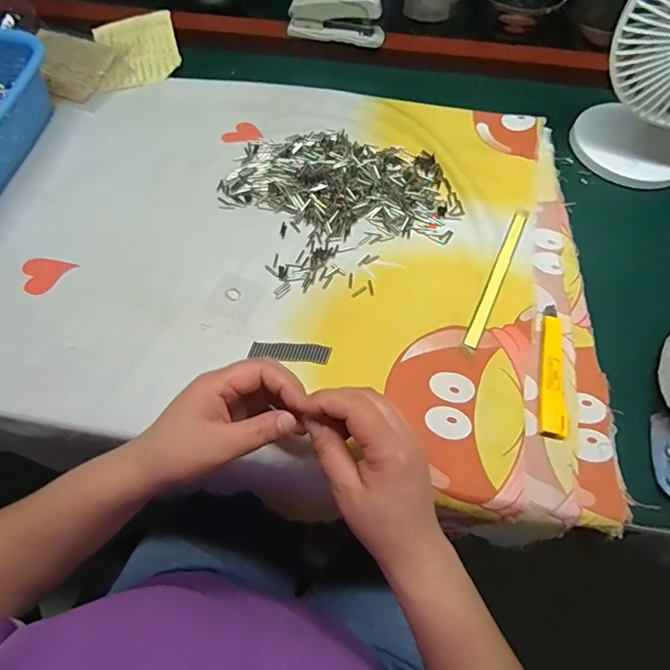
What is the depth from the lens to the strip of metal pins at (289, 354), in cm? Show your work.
Edges: (250, 349), (329, 355)
True size across the view ≈ 7.0 cm
Size in pixels = sqrt((329 - 250)^2 + (355 - 349)^2) = 79 px
Focal length ≈ 470 px
Distance = focal length * true size / size in pixels = 470 * 7.0 / 79 = 41.6 cm
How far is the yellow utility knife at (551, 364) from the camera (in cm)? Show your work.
Edges: (553, 305), (553, 438)
True size across the view ≈ 11.4 cm
Size in pixels = 438 - 305 = 133 px
Distance = focal length * true size / size in pixels = 470 * 11.4 / 133 = 40.3 cm
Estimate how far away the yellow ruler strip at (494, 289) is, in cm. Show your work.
Edges: (523, 210), (467, 349)
True size across the view ≈ 14.6 cm
Size in pixels = sqrt((523 - 467)^2 + (349 - 210)^2) = 150 px
Distance = focal length * true size / size in pixels = 470 * 14.6 / 150 = 45.7 cm
